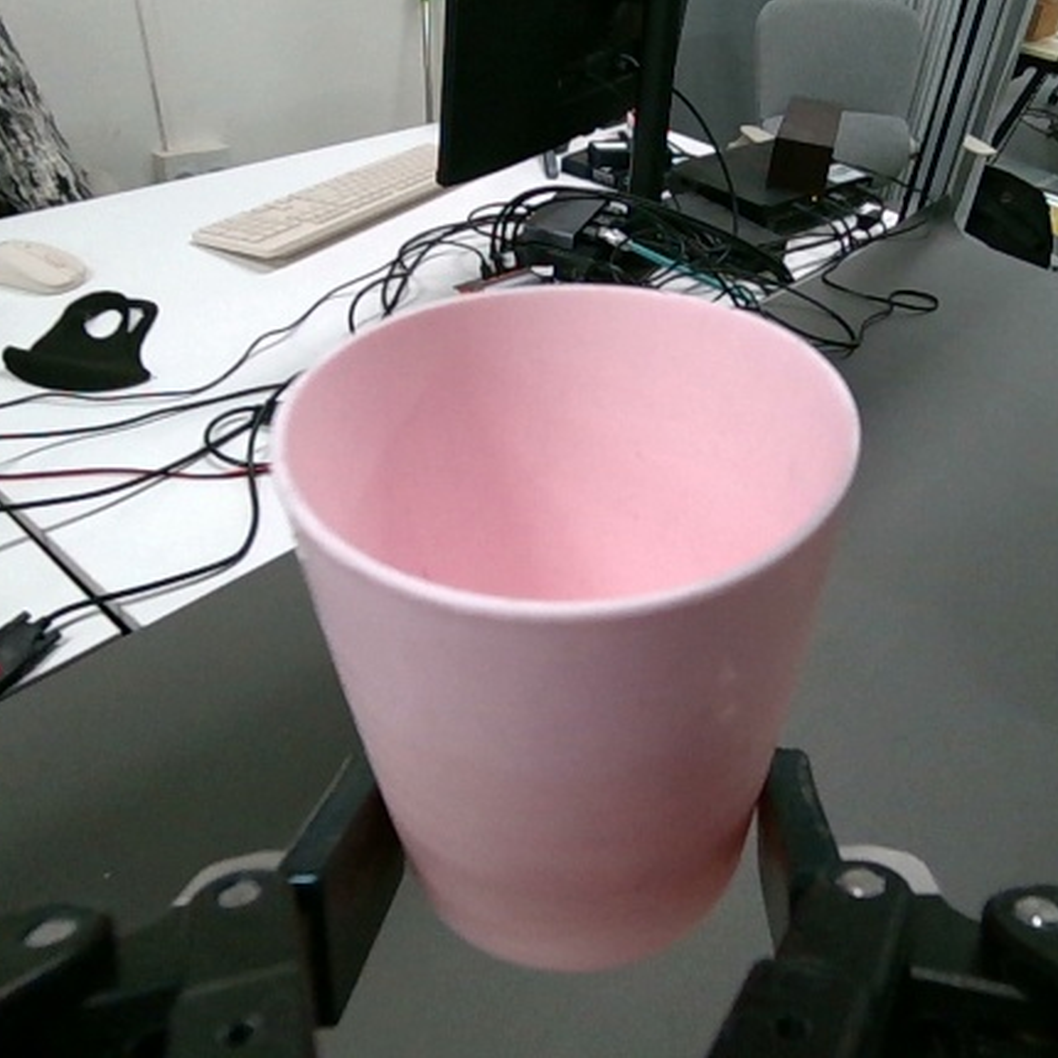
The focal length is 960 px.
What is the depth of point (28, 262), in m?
0.971
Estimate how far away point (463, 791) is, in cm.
11.4
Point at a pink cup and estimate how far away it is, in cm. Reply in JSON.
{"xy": [564, 498], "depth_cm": 16.3}
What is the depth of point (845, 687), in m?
0.656
